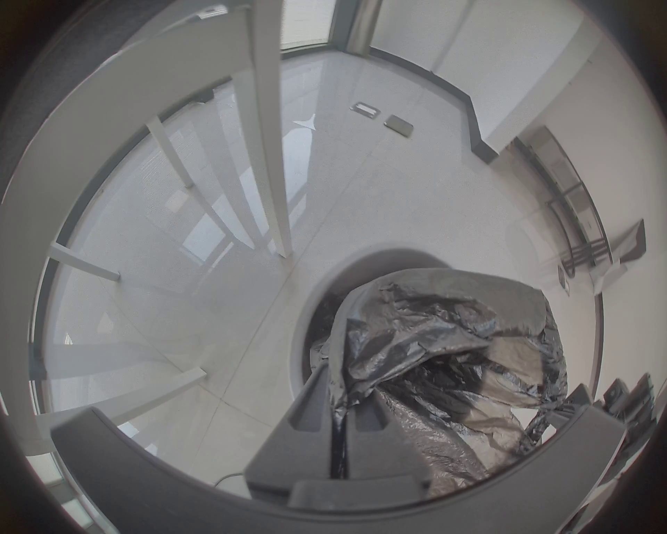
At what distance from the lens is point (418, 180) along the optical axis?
55.0 cm

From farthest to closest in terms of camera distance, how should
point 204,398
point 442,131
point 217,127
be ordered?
point 442,131, point 217,127, point 204,398

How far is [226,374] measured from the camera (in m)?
0.302

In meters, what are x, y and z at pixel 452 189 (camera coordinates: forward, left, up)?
(0.579, -0.460, 0.300)

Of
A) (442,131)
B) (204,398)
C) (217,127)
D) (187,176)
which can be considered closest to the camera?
(204,398)

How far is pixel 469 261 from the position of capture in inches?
19.52

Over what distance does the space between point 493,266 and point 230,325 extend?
0.827 metres

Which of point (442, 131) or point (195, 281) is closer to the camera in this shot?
point (195, 281)

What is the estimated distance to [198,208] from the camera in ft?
1.256

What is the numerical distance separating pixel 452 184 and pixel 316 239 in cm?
60.2

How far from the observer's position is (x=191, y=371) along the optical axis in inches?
10.39

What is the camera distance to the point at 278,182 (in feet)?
0.595

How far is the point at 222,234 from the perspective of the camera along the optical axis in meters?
0.379

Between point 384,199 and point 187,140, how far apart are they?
2.326ft

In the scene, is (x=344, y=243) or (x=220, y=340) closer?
(x=220, y=340)

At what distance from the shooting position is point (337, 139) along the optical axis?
1.756ft

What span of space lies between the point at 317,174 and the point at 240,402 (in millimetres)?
591

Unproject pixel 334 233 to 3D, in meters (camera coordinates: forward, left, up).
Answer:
(0.431, -0.002, 0.083)

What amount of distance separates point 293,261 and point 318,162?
320mm

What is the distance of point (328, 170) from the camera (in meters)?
0.487

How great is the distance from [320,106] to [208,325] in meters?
0.863

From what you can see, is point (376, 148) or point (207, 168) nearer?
point (207, 168)

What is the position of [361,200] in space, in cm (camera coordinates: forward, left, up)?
(47.5, -7.8, 18.8)
